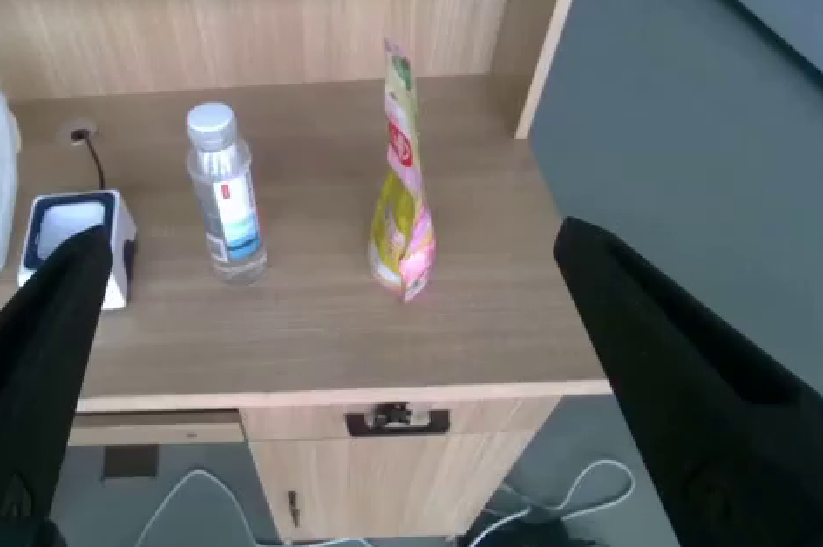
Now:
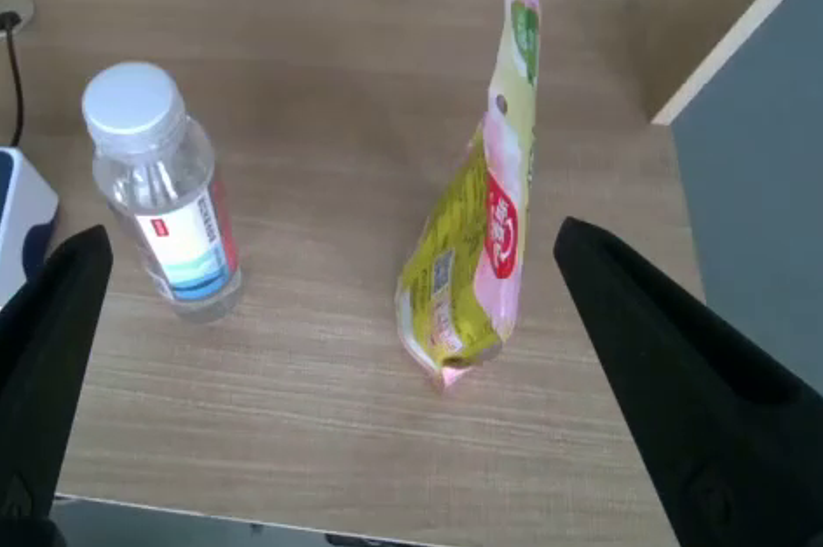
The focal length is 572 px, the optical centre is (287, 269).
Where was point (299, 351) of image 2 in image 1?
[310, 293]
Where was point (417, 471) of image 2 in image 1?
[399, 348]
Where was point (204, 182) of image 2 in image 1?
[248, 162]
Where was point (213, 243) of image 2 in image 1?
[252, 209]
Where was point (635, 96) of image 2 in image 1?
[502, 127]
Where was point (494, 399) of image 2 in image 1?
[440, 302]
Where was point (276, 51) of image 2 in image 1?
[264, 129]
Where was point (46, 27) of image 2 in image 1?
[108, 135]
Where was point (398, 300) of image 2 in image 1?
[369, 252]
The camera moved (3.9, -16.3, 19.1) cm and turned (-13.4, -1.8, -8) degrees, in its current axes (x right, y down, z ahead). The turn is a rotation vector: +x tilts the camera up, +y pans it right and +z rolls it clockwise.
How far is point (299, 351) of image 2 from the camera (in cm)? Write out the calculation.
Match in image 1: (310, 293)
Lens distortion: small
Corrected for the turn = (310, 293) rotated by (13.4, 1.8, 8) degrees = (334, 163)
Disparity in y = 163 - 351 = -188 px
Pixels from centre = 163 - 269 = -106 px
Depth = (focal length * move down - pixels from centre * move ahead) / disparity = (572 * (-16.3) - (-106) * 19.1) / (-188) = (-9323.6 - (-2024.6)) / (-188) = -7299 / (-188) = 38.8 cm
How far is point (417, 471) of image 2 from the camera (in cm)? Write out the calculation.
Match in image 1: (399, 348)
Lens distortion: small
Corrected for the turn = (399, 348) rotated by (13.4, 1.8, 8) degrees = (414, 230)
Disparity in y = 230 - 471 = -241 px
Pixels from centre = 230 - 269 = -39 px
Depth = (focal length * move down - pixels from centre * move ahead) / disparity = (572 * (-16.3) - (-39) * 19.1) / (-241) = (-9323.6 - (-744.9)) / (-241) = -8578.7 / (-241) = 35.6 cm
